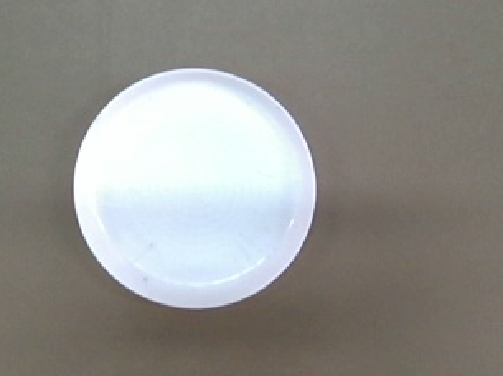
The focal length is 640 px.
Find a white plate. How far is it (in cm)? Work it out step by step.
Location: (195, 188)
Edges: (75, 188), (315, 188)
Size in the image = 315 − 75 = 240 px
True size ≈ 18.5 cm
Depth = focal length × true size ÷ size in the image = 640 × 18.5 ÷ 240 = 49.3 cm
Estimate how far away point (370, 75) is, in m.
0.50
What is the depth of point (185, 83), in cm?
48.1
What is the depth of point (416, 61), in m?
0.50
